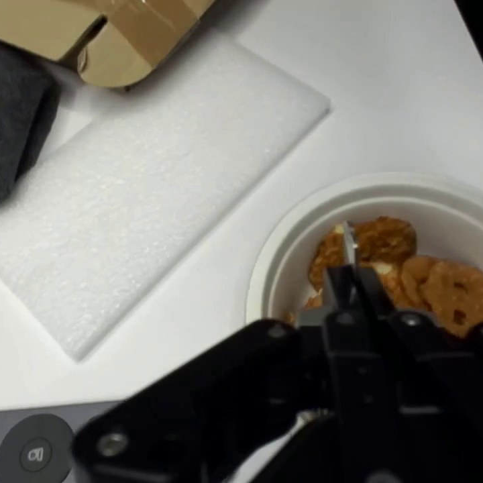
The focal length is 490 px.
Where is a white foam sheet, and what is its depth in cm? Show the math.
Location: (159, 180)
Edge pixels: (18, 298), (273, 65)
Apparent span = √((273 − 18)² + (298 − 65)²) = 345 px
Actual span ≈ 23.2 cm
Depth = focal length × actual span / apparent span = 490 × 23.2 / 345 = 33.0 cm
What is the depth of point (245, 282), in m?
0.295
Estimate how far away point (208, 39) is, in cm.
37.0
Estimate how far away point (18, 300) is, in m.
0.289
